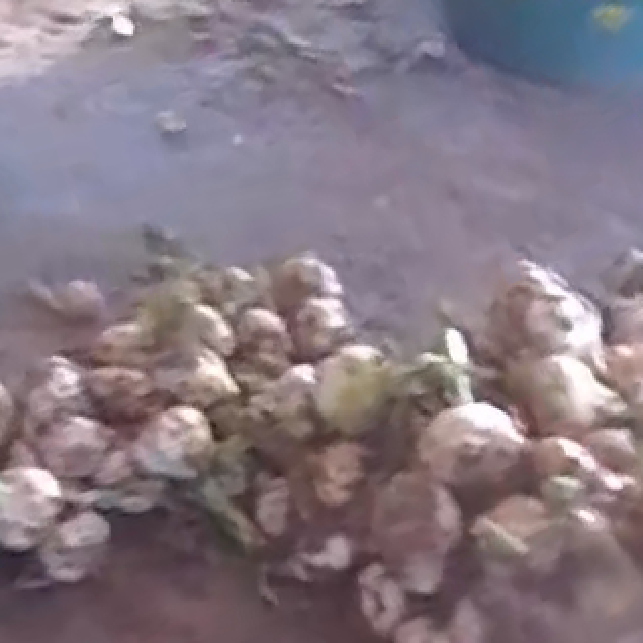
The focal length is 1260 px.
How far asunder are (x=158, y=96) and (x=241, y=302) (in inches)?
19.02

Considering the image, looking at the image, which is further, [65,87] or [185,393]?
[65,87]

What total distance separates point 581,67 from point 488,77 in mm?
120

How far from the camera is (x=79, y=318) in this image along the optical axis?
114.7 cm

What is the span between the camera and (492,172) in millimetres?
1410

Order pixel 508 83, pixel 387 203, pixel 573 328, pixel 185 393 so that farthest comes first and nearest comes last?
pixel 508 83 → pixel 387 203 → pixel 185 393 → pixel 573 328

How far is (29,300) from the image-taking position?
3.790ft

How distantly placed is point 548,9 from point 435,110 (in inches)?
6.96

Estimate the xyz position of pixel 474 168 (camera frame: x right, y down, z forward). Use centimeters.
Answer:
(17.2, -17.2, 141.9)

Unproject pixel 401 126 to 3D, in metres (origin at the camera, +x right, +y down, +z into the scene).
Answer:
(0.095, -0.232, 1.497)

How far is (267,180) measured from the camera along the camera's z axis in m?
1.414

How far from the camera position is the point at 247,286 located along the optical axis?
112.2 cm

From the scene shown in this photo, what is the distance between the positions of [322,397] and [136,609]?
19.9 cm

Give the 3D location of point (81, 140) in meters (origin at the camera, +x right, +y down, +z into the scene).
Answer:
(-0.279, -0.211, 1.470)

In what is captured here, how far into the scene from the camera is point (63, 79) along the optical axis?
1521 mm

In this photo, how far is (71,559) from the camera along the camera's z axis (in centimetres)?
88.1

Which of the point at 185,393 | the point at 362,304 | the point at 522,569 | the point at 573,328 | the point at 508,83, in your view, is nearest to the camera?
the point at 522,569

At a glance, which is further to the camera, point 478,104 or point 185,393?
point 478,104

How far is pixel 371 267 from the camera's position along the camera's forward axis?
1298mm

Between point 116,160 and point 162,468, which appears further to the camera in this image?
point 116,160

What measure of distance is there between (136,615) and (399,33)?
110.8 cm

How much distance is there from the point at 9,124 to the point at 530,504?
91.0 cm

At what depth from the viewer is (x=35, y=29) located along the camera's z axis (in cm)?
164.1
